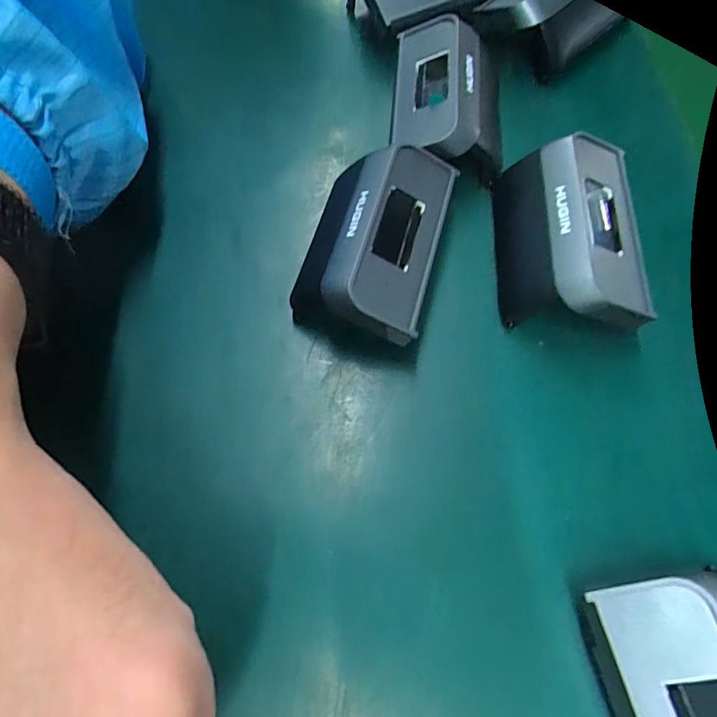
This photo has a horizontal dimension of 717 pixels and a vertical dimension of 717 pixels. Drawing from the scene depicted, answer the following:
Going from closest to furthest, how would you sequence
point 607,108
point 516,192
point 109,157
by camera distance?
point 109,157
point 516,192
point 607,108

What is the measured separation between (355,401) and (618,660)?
0.341 feet

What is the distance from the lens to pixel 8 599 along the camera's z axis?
73 millimetres

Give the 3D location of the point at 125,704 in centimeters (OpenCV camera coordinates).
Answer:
(-3.4, 5.1, 7.1)

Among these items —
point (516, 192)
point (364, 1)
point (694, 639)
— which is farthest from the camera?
point (364, 1)

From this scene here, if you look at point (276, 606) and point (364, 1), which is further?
point (364, 1)

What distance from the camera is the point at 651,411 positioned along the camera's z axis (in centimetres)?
17.0

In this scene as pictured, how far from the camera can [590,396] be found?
173 mm

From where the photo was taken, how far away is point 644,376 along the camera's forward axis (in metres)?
0.174

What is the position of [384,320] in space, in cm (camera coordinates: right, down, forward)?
(0.9, -1.3, 15.9)

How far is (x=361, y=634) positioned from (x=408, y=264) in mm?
121

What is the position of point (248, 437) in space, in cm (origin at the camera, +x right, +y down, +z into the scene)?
(-3.8, 2.7, 16.6)

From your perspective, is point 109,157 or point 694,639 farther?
point 109,157

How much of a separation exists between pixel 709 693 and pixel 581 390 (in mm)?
90

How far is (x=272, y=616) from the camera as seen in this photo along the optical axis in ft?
0.482

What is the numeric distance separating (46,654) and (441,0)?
0.275 meters

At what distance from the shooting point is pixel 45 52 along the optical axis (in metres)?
0.142

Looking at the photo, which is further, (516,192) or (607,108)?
(607,108)

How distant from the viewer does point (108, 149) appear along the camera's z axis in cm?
16.6

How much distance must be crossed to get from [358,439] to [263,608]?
0.060 meters

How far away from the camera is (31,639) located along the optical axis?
71 millimetres

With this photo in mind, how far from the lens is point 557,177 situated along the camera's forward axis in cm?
17.3
